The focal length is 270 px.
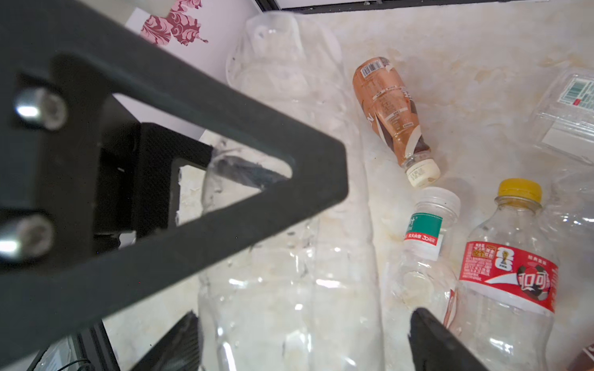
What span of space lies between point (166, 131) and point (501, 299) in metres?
0.239

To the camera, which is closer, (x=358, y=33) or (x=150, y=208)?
(x=150, y=208)

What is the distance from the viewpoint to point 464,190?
28.4 centimetres

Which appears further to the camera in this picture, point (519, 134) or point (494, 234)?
point (519, 134)

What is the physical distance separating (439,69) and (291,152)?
1.241ft

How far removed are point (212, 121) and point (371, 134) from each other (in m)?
0.339

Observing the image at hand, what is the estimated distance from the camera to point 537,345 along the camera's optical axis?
185 mm

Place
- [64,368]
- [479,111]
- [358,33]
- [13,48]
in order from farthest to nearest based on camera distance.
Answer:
[64,368], [358,33], [479,111], [13,48]

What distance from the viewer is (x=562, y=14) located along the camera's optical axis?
299mm

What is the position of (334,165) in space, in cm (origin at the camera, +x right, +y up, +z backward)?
(1.0, 0.5, -7.1)

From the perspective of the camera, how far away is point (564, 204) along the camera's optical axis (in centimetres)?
20.2

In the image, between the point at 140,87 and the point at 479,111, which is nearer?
the point at 140,87

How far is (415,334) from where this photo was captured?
93mm

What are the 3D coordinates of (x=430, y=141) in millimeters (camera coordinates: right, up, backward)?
(165, 51, -323)

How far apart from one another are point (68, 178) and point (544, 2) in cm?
49.1

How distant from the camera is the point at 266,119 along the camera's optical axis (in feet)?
0.214

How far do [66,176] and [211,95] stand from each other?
0.102 feet

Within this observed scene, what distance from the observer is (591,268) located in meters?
0.214

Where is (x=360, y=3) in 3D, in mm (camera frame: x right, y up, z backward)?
(128, 343, -518)

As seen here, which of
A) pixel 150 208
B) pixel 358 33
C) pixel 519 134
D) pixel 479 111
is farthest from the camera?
pixel 358 33

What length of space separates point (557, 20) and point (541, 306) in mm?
319

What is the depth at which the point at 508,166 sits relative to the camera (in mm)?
271

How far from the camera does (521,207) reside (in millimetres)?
220
